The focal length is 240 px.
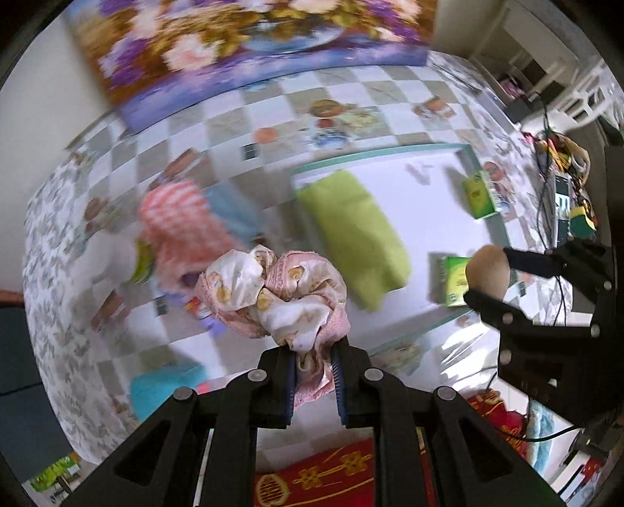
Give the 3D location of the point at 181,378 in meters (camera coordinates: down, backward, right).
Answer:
(0.131, -0.204, -0.140)

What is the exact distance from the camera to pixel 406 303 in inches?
11.28

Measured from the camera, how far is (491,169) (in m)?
0.329

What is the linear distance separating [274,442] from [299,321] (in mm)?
282

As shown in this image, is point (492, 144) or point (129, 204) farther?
point (492, 144)

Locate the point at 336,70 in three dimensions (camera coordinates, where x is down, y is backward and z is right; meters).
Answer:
(-0.334, -0.342, 0.045)

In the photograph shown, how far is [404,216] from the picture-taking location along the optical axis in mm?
303

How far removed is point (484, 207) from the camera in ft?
0.923

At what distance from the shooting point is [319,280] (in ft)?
0.364

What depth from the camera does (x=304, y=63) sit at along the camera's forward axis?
1.058 ft

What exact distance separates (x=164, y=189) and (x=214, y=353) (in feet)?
0.720

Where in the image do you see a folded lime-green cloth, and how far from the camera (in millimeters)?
(354, 230), 274 millimeters

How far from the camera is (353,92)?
334 mm

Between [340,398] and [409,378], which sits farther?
[409,378]

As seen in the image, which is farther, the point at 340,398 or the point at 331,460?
the point at 331,460

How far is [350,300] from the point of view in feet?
0.931

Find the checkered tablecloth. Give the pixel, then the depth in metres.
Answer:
[351, 93], 0.333 metres

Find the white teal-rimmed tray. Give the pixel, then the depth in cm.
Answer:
[433, 202], 30.8 cm

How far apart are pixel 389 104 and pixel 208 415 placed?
1.446 feet

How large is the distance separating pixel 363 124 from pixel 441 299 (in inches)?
10.93
